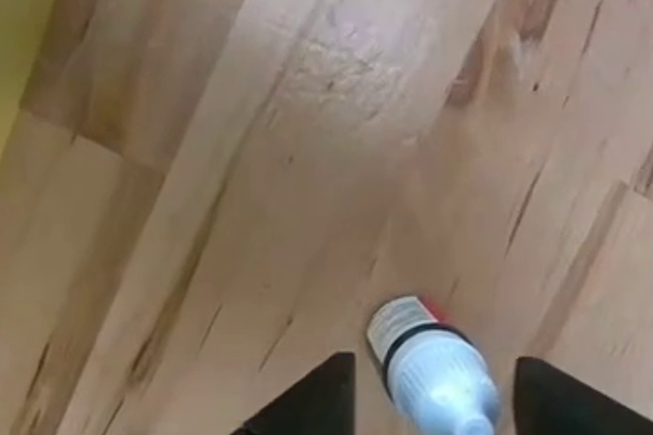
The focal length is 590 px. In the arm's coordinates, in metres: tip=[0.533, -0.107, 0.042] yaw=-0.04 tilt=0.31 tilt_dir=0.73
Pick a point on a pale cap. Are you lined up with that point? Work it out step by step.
Pale cap: pixel (431, 388)
Spot straight below the gripper: (446, 386)
Gap right in the image: about -0.007 m
Gap up in the image: about 0.004 m
Image right, in the arm's axes = (cos(yaw), sin(yaw)) = (cos(-0.04), sin(-0.04)) = (0.999, -0.040)
Image up, in the arm's axes = (-sin(yaw), cos(yaw)) = (0.040, 0.999)
Move = gap right * image right + gap up * image up = -0.007 * (0.999, -0.040) + 0.004 * (0.040, 0.999) = (-0.007, 0.004) m
Goal = tip + move = (0.533, -0.107) + (-0.007, 0.004) = (0.526, -0.103) m
Length of the move = sqrt((-0.007)^2 + 0.004^2) = 0.008 m
Lined up (within 0.02 m)? 0.008 < 0.02, so yes
